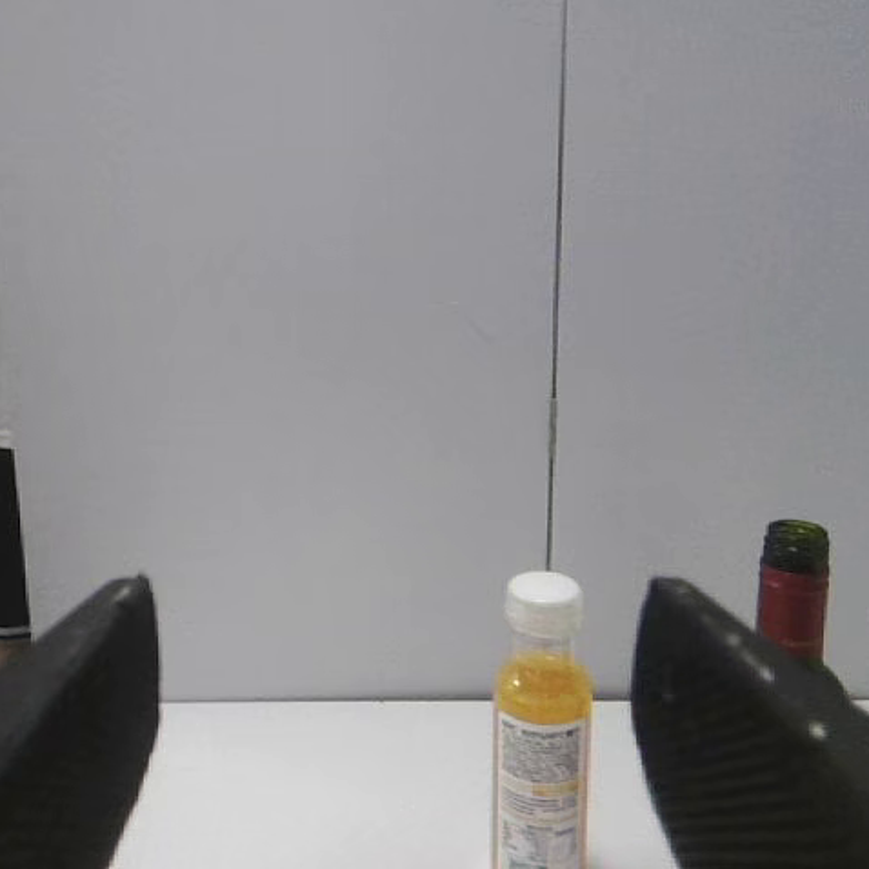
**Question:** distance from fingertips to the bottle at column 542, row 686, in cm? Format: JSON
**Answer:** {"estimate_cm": 33.4}

